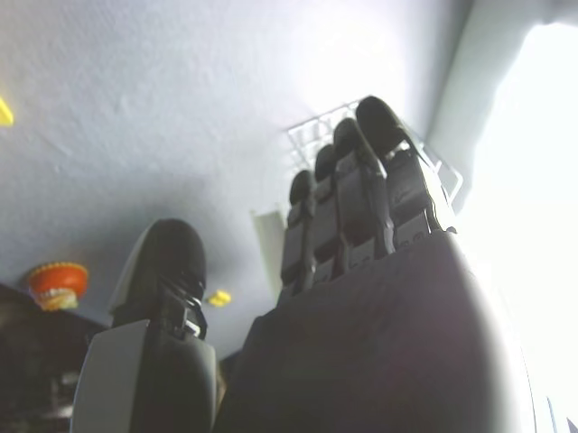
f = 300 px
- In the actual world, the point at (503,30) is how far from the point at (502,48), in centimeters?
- 1.7 cm.
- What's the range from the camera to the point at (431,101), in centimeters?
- 42.8 cm.
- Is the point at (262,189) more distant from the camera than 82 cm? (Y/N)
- N.
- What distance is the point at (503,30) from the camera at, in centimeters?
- 30.6 cm.
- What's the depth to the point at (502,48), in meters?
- 0.316 m.
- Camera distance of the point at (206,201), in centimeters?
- 36.0 cm.
